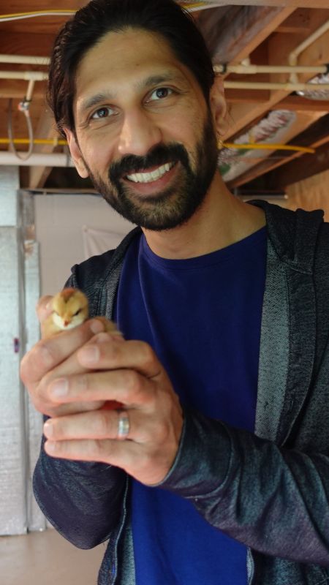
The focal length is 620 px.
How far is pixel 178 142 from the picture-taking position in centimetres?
110

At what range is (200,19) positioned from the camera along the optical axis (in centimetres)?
236

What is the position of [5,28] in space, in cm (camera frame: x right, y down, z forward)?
(-61, -101, 235)

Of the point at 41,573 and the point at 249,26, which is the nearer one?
the point at 249,26

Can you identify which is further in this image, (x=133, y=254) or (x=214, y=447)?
(x=133, y=254)

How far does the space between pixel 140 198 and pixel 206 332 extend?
0.27m

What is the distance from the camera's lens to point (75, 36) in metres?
1.18

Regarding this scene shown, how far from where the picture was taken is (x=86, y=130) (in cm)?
114

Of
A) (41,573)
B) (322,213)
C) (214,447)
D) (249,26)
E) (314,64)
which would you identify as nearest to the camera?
(214,447)

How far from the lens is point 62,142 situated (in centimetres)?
350

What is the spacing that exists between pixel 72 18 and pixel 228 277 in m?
0.61

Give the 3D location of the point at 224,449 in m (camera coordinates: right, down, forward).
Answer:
(0.08, 0.20, 0.78)

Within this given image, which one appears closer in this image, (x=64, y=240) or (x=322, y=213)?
(x=322, y=213)

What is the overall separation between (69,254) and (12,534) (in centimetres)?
233

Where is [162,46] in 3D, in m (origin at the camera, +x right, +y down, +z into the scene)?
(0.00, -0.46, 1.16)

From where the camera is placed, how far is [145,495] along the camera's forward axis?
109 cm

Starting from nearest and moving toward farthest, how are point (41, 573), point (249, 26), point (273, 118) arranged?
1. point (249, 26)
2. point (273, 118)
3. point (41, 573)

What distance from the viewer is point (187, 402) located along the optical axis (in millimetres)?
1110

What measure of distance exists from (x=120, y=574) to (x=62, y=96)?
3.08 ft

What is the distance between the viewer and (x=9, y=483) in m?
4.95

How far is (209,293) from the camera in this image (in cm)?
115

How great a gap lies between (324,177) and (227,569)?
13.5ft

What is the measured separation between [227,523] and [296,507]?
96 mm
